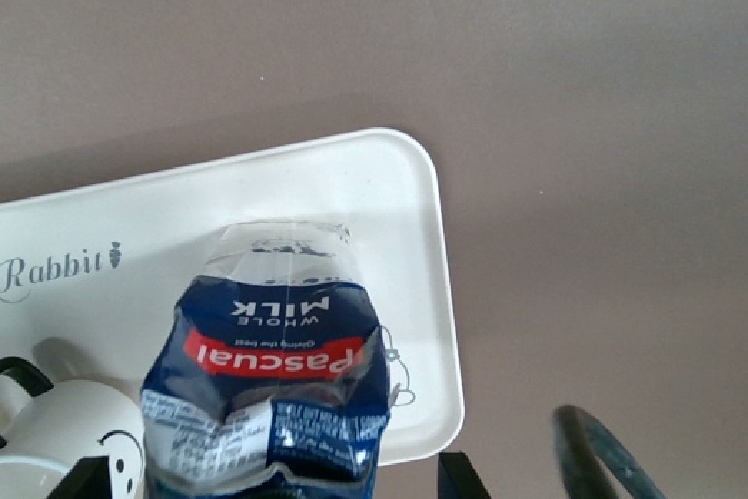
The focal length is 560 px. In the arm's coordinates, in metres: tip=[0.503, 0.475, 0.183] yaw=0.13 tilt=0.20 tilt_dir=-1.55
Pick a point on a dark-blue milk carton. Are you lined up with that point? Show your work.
Dark-blue milk carton: pixel (271, 372)
Where the gripper would land: (274, 462)
Offset right in the picture ≈ -0.002 m
Offset up in the picture ≈ 0.026 m
Picture right, in the arm's axes = (cos(yaw), sin(yaw)) = (cos(0.13), sin(0.13)) = (0.992, 0.130)
Picture up, in the arm's axes = (-sin(yaw), cos(yaw)) = (-0.130, 0.992)
Move = offset right · picture right + offset up · picture up = -0.002 · (0.992, 0.130) + 0.026 · (-0.130, 0.992) = (-0.005, 0.026) m
New position = tip + move = (0.503, 0.475) + (-0.005, 0.026) = (0.498, 0.501) m
Distance to move = √((-0.005)² + 0.026²) = 0.026 m
Lined up (within 0.02 m)? 0.026 ≥ 0.02, so no
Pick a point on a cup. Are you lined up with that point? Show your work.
Cup: pixel (49, 465)
Where the gripper would land: (274, 462)
Offset right in the picture ≈ -0.123 m
Offset up in the picture ≈ -0.076 m
Picture right, in the arm's axes = (cos(yaw), sin(yaw)) = (cos(0.13), sin(0.13)) = (0.992, 0.130)
Picture up, in the arm's axes = (-sin(yaw), cos(yaw)) = (-0.130, 0.992)
Move = offset right · picture right + offset up · picture up = -0.123 · (0.992, 0.130) + (-0.076) · (-0.130, 0.992) = (-0.112, -0.091) m
New position = tip + move = (0.503, 0.475) + (-0.112, -0.091) = (0.391, 0.384) m
Distance to move = √((-0.112)² + (-0.091)²) = 0.144 m
Lined up (within 0.02 m)? 0.144 ≥ 0.02, so no
